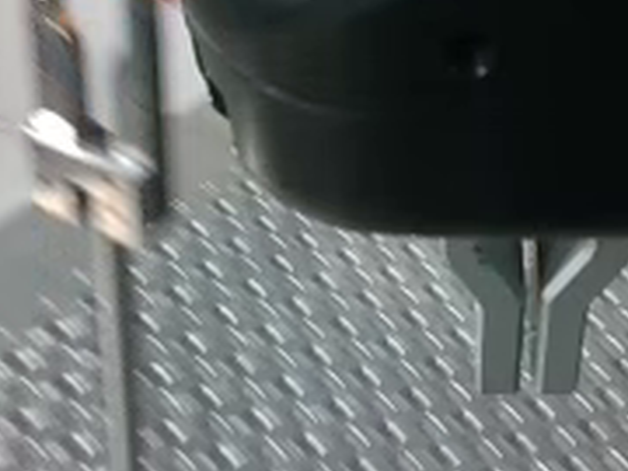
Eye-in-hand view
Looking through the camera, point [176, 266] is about 0.426 metres away.
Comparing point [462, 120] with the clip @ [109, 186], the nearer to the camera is point [462, 120].
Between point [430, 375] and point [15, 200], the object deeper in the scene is point [15, 200].
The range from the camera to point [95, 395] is 0.363 metres.
